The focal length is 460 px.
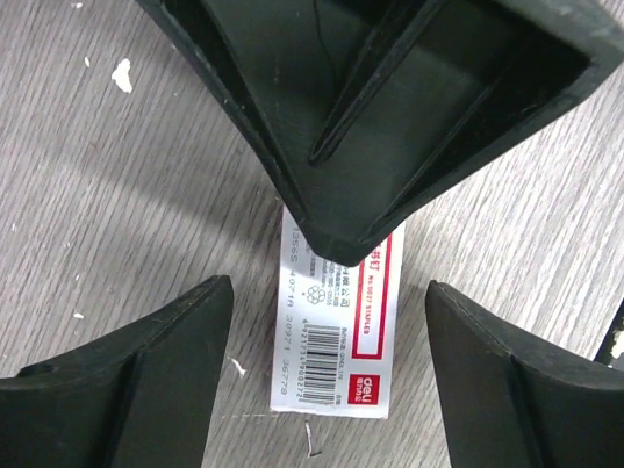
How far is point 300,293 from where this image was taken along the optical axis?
15.3 cm

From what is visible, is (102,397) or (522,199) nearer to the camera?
(102,397)

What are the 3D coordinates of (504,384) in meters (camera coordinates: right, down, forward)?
(0.035, 0.027, 0.080)

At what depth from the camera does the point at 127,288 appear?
15.9cm

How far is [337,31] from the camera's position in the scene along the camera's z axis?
0.237ft

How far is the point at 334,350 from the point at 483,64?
0.107 metres

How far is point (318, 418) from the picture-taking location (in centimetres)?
16.0

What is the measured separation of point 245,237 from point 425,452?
100 mm

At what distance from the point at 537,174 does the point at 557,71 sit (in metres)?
0.104

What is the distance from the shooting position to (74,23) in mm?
155

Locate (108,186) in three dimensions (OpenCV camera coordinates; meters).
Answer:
(-0.069, -0.016, 0.157)

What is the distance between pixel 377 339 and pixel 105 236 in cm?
9.9

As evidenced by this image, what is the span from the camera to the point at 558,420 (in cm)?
6.1

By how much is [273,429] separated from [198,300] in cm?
6.8

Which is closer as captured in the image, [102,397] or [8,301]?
[102,397]

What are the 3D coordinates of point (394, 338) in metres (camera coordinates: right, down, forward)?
(0.029, 0.037, 0.159)

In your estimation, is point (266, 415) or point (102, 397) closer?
point (102, 397)

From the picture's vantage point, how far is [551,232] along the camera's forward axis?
15.6cm

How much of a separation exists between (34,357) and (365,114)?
0.146 m

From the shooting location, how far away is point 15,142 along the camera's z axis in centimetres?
15.7

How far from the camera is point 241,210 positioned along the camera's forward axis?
0.157 metres
